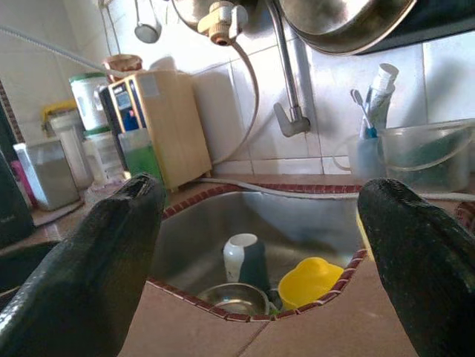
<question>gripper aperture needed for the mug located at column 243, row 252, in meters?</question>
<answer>About 0.075 meters across.</answer>
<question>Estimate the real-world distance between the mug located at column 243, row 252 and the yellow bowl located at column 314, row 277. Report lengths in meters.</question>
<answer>0.127 meters or so.</answer>
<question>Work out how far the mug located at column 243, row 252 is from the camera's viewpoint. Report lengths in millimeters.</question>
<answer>Close to 529 millimeters.</answer>
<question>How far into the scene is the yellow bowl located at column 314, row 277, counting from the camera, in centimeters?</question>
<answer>It's roughly 47.8 centimeters from the lens.</answer>
